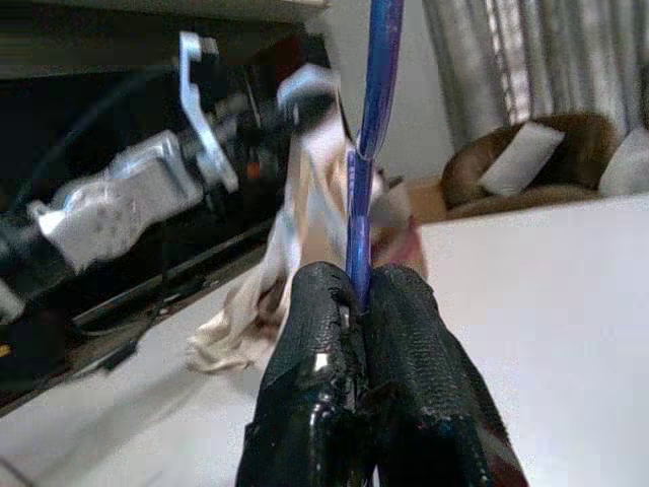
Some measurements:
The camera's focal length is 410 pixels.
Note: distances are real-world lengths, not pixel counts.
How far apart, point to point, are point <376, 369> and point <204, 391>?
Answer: 0.471 m
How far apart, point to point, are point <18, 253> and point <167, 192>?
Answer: 0.114 m
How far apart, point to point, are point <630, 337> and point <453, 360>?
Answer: 0.363 m
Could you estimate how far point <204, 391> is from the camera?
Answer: 0.485 m
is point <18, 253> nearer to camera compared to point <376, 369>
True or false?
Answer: false
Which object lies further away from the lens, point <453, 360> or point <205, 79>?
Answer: point <205, 79>
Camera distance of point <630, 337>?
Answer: 0.337 m
